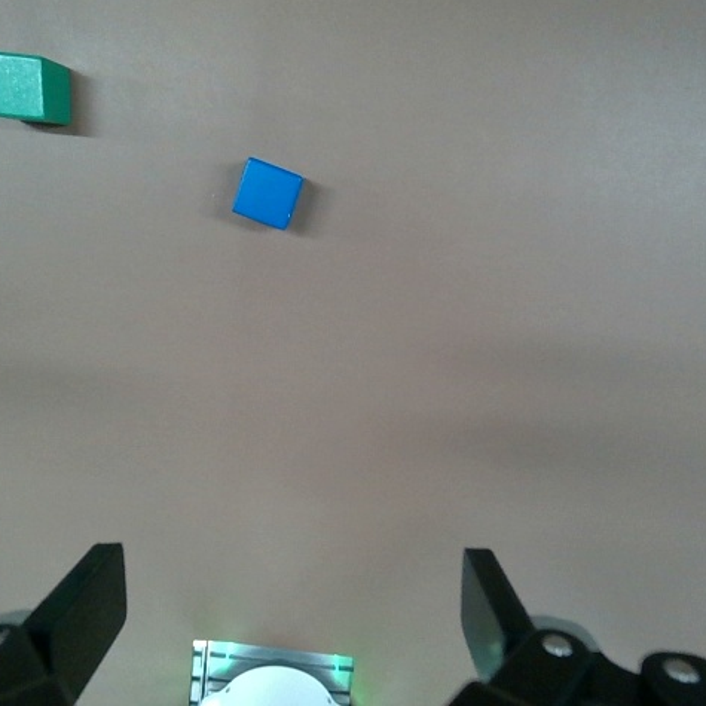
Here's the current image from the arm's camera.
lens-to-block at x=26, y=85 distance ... 0.475m
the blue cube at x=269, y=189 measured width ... 0.050m
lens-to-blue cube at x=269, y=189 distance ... 0.501m
